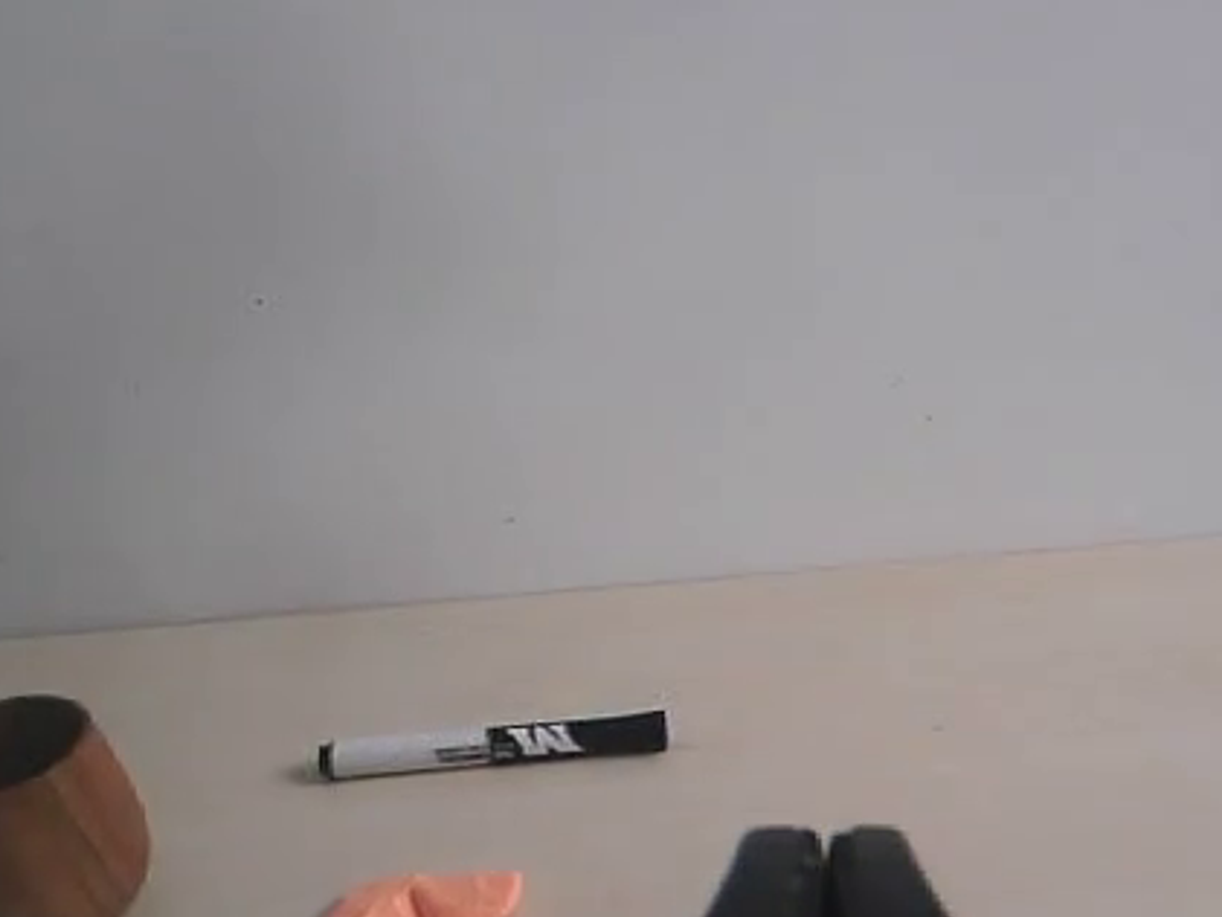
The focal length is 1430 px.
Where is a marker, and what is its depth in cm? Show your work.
Position in the image: (515, 744)
Opposite edges: (317, 761), (666, 731)
Size in the image = sqrt((666 - 317)**2 + (761 - 731)**2) = 350 px
True size ~ 14.6 cm
Distance from the camera = focal length * true size / size in the image = 1430 * 14.6 / 350 = 59.7 cm
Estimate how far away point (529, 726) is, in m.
0.605
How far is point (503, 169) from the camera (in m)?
0.629
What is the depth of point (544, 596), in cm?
73.4
